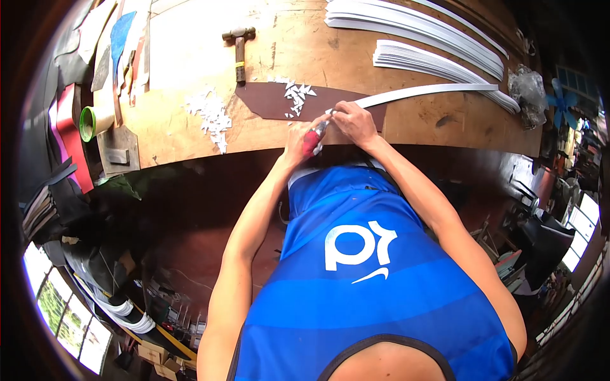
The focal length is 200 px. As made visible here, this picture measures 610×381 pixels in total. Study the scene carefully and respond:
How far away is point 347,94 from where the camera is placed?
1.553 feet

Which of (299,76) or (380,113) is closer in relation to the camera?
(299,76)

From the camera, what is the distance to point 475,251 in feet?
0.686

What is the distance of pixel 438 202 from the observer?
305mm

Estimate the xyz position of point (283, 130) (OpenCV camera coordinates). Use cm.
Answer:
(-8.5, -16.2, 49.6)

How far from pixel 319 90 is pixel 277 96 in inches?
4.34

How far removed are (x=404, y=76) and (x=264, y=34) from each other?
40.3cm

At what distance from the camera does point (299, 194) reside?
50.1 cm

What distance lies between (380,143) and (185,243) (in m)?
1.967

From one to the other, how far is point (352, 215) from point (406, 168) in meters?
0.160

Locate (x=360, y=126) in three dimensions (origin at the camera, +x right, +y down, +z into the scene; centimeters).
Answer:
(10.0, -14.6, 41.3)

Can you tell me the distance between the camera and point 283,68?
426 mm

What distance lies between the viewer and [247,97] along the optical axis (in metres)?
0.450

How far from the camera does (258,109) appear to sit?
18.43 inches

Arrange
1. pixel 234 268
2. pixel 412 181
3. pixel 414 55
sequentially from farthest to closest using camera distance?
pixel 414 55 → pixel 412 181 → pixel 234 268

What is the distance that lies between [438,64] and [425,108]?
162mm

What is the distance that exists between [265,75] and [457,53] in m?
0.625

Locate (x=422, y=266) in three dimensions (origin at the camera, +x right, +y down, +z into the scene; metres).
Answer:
(0.132, 0.094, 0.203)

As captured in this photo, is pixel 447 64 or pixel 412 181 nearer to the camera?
pixel 412 181

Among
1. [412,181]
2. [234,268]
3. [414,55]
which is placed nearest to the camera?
[234,268]

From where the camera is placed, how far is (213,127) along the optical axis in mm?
469

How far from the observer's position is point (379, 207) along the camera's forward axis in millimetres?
326

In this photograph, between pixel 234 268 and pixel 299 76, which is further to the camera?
pixel 299 76
